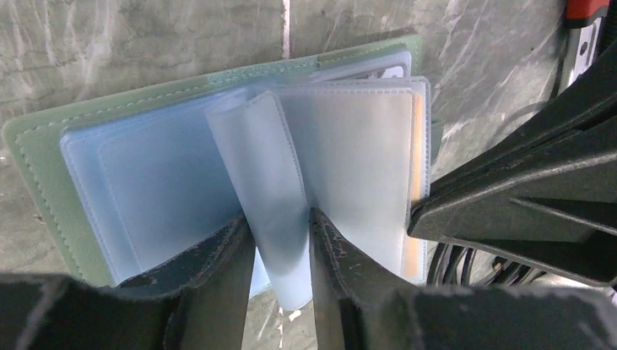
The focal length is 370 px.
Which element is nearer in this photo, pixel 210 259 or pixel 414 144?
pixel 210 259

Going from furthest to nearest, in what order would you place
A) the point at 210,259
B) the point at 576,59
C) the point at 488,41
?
the point at 576,59 → the point at 488,41 → the point at 210,259

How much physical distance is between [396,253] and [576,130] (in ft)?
0.247

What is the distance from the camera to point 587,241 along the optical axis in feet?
0.481

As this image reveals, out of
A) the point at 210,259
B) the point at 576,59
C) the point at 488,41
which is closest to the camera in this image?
the point at 210,259

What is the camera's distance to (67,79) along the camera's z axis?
0.332 ft

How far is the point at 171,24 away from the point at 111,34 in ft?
0.058

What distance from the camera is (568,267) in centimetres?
14.4

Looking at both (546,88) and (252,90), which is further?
(546,88)

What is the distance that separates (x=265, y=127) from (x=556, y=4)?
21.0 cm

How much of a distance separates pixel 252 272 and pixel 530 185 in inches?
4.52

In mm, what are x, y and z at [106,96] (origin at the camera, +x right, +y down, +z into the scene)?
(-62, -24, 108)

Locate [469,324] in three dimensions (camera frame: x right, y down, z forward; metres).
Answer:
(0.014, 0.013, 0.032)

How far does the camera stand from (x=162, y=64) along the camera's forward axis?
0.114 metres

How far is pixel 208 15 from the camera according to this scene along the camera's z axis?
0.116 m

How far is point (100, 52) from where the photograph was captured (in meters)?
0.103

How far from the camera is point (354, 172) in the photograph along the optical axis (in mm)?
133

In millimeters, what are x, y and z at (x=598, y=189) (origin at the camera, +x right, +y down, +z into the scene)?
(101, 5, 130)

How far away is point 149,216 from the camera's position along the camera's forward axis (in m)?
0.127

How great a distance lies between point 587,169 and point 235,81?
12.3 centimetres

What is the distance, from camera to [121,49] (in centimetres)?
10.6

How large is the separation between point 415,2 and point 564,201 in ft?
0.330
